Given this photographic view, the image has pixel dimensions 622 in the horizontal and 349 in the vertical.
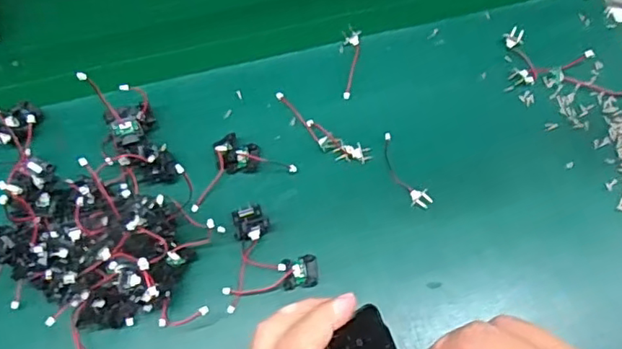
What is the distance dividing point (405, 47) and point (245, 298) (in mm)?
232

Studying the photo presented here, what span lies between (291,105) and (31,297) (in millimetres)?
229

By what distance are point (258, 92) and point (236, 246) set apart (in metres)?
0.125

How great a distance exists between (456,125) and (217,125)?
183 millimetres

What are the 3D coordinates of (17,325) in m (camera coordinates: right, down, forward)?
(-0.197, 0.101, 0.386)

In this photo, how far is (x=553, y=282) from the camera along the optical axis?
1.314 ft

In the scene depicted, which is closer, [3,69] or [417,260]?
[417,260]

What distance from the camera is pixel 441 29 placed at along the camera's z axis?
0.466 meters

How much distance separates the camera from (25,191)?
38.0 cm

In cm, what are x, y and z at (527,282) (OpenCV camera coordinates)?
(15.1, 7.5, 40.0)

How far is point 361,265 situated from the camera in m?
0.403

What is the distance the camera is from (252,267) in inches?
15.67

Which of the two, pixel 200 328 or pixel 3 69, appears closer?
pixel 200 328

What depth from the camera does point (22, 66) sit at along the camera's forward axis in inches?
18.29

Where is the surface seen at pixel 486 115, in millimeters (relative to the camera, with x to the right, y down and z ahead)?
(135, -45, 442)

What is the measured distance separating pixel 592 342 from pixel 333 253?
0.601 ft

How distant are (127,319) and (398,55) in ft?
0.924

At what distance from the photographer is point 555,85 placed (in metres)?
0.452

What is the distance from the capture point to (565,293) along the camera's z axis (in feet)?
1.305

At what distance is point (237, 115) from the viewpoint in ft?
1.454

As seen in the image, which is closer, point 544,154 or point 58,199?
point 58,199
